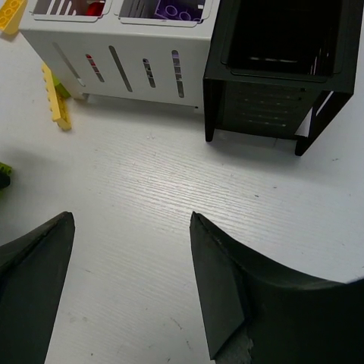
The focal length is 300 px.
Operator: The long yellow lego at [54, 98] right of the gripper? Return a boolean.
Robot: False
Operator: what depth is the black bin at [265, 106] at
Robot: Approx. 26.9 cm
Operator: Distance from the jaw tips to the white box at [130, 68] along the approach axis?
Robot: Approx. 20.7 cm
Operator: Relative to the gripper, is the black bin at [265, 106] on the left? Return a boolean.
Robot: False
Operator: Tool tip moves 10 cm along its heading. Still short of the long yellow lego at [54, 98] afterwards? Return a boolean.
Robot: True
